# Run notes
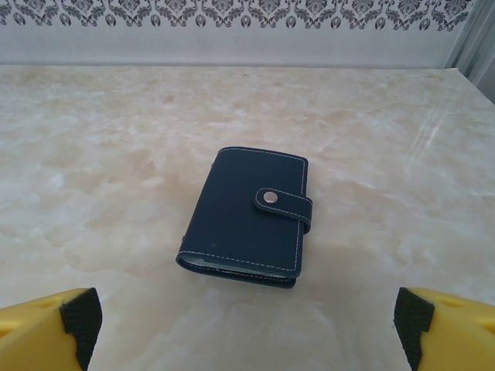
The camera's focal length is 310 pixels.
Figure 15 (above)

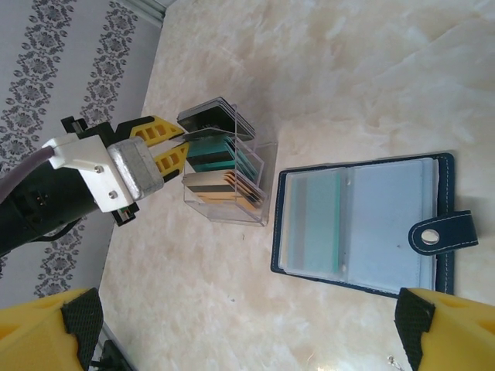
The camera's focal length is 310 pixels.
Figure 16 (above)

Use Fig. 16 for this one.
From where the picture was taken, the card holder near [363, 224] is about 23.9 cm away.
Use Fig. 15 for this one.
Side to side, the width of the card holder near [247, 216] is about 8.0 cm.
